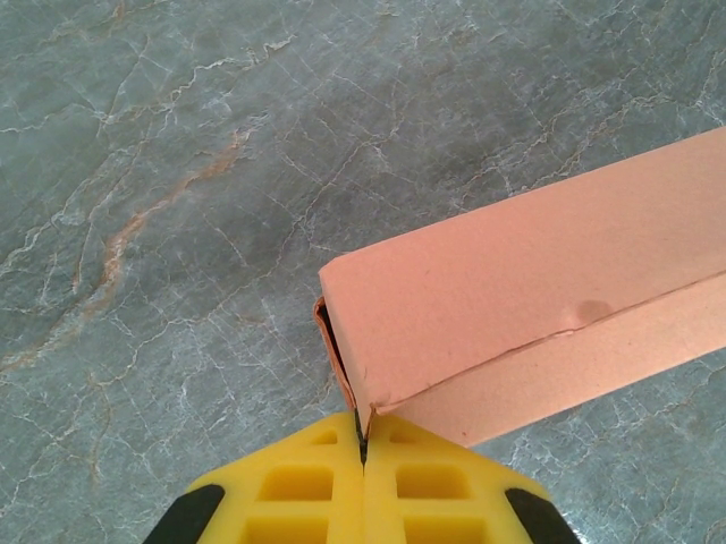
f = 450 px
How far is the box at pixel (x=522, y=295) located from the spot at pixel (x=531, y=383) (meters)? 0.02 m
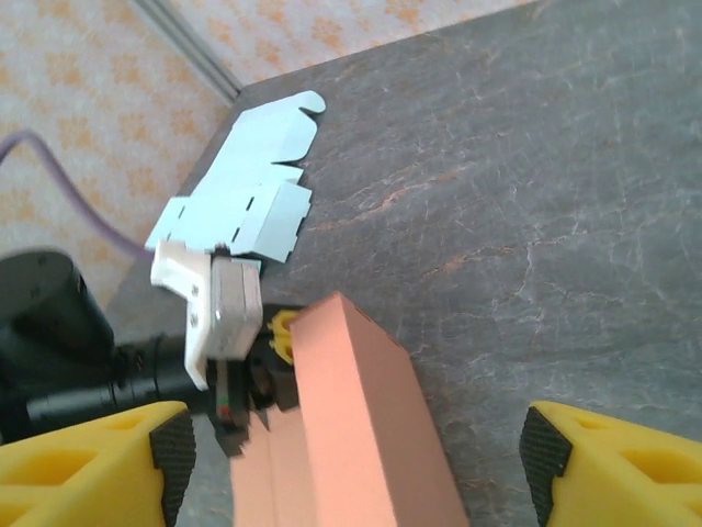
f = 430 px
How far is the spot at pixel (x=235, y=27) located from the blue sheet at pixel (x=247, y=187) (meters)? 0.35 m
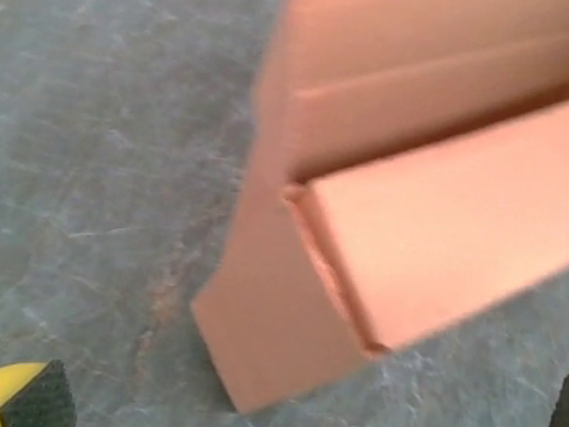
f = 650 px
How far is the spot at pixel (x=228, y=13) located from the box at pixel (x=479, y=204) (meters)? 0.23 m
